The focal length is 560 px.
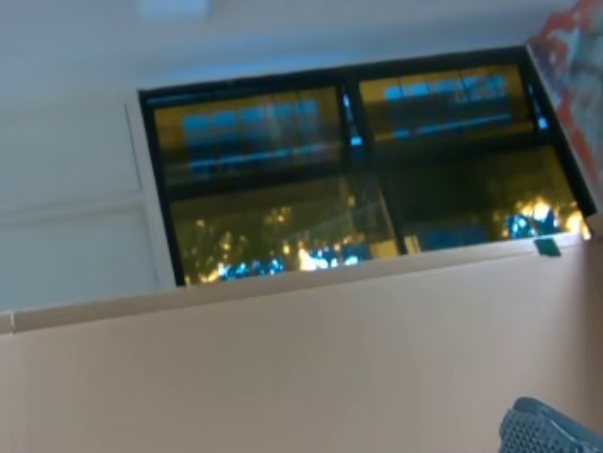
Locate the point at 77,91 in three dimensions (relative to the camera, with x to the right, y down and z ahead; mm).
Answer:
(-1129, -684, 2673)

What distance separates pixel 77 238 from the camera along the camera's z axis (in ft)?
8.325

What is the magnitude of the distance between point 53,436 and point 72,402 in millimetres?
52

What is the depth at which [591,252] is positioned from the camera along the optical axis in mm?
1169

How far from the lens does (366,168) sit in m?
2.963

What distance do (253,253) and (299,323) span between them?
71.50 inches

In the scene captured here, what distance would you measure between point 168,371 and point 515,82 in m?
3.012

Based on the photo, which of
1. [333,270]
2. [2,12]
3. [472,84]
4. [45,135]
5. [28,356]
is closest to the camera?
[28,356]

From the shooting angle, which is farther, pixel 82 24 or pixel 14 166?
pixel 14 166

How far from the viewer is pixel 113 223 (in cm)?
259.9

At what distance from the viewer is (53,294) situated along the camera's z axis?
244.6cm

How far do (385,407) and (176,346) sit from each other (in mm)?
347

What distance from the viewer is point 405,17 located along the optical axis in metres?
2.877

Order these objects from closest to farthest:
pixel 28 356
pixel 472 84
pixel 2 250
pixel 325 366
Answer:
pixel 28 356 → pixel 325 366 → pixel 2 250 → pixel 472 84

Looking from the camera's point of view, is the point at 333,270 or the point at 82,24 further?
the point at 82,24

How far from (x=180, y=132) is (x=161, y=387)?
213.7 centimetres

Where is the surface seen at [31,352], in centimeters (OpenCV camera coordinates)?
(-39.5, 18.6, 75.9)

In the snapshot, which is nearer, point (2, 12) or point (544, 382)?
point (544, 382)

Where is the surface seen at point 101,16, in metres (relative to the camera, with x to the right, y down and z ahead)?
(-0.891, -0.940, 2.378)

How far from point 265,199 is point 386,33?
3.444ft

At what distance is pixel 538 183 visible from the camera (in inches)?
124.67

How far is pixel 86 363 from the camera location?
2.559ft

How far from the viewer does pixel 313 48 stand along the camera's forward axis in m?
2.871
